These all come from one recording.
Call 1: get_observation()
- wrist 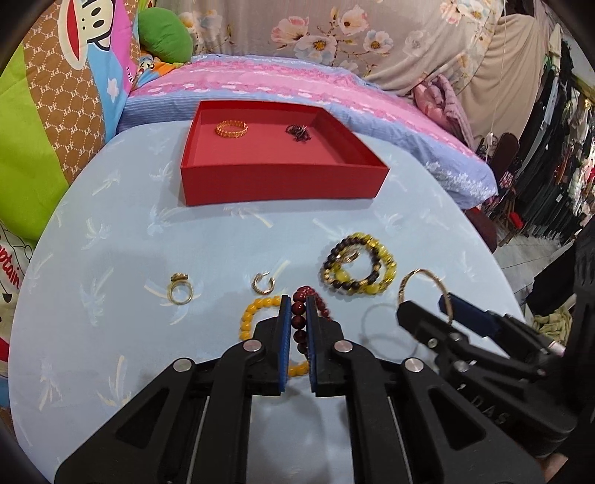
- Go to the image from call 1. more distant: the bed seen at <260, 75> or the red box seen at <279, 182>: The bed
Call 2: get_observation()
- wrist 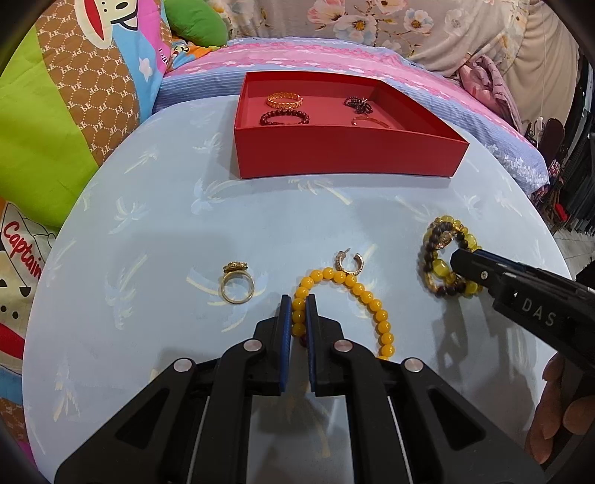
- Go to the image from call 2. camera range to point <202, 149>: 22.0 centimetres
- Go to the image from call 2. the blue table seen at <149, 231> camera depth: 15.1 centimetres
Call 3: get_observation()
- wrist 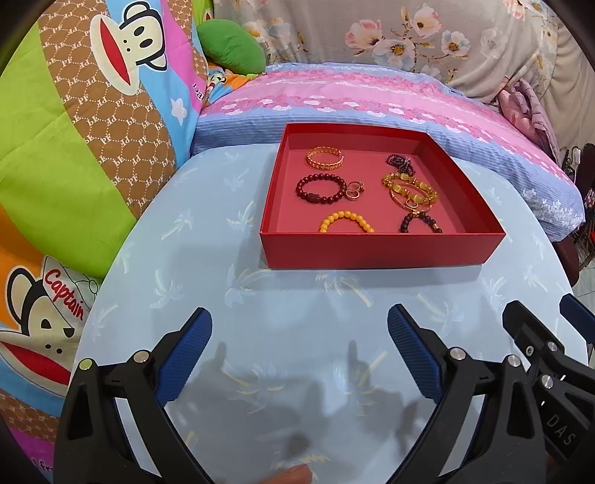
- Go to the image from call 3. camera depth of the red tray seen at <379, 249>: 17.9 centimetres
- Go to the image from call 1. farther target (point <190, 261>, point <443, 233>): Point <443, 233>
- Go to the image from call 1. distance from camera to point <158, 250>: 18.0 centimetres
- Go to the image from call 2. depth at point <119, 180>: 18.7 centimetres
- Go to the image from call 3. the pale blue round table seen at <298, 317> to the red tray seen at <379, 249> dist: 8.7 centimetres
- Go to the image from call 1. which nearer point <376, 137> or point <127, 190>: Point <127, 190>
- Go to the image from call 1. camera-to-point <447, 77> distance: 83.4 centimetres
